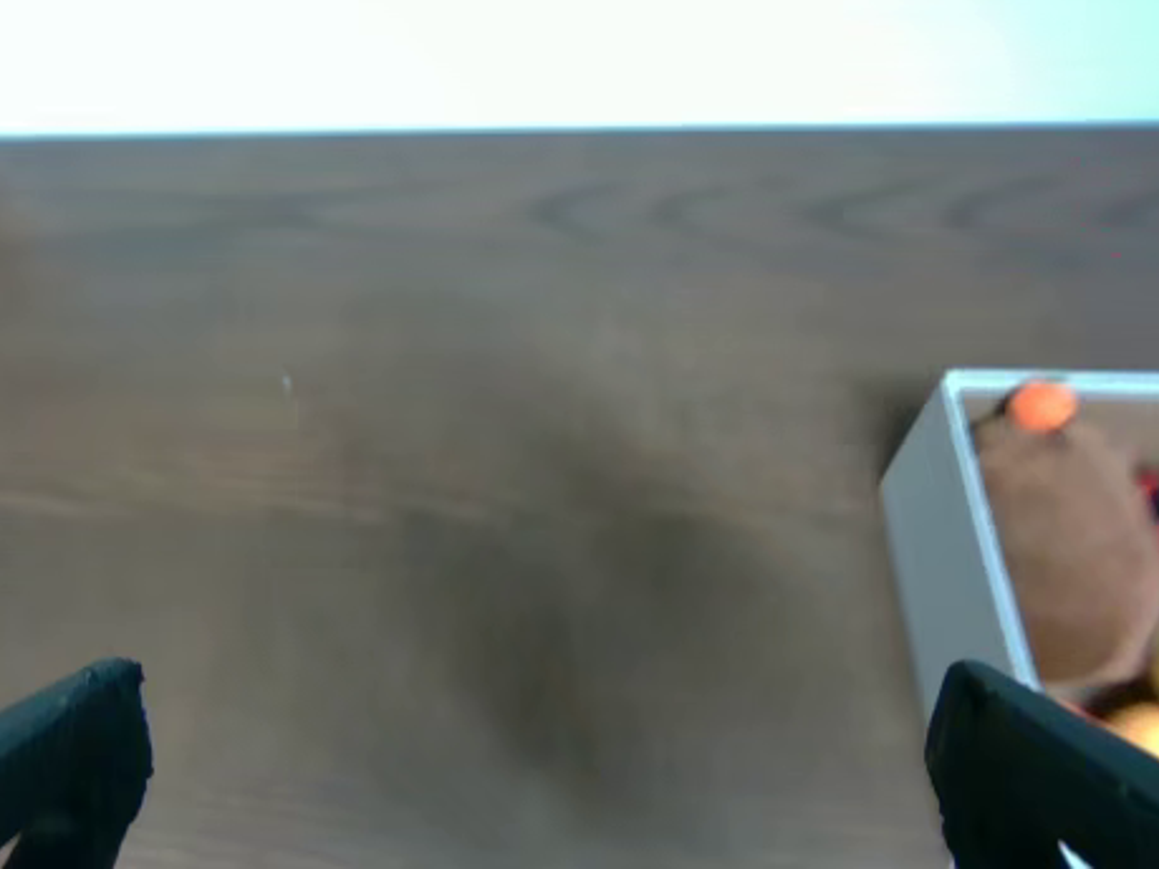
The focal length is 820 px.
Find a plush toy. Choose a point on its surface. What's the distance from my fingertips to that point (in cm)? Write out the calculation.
Where the fingertips would meet: pixel (519, 706), depth ≈ 9.5 cm
Plush toy: pixel (1079, 536), depth ≈ 32.0 cm
Forward = object depth - fingertip depth = 32.0 - 9.5 = 22.5 cm
Right of the fingertips ≈ 21.8 cm
Down from the fingertips ≈ 1.4 cm
Straight-line distance = sqrt(forward^2 + right^2 + down^2) = sqrt(22.5^2 + 21.8^2 + 1.4^2) = 31.4 cm
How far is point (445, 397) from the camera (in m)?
0.496
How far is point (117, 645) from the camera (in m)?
0.416
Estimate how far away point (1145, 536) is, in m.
0.319
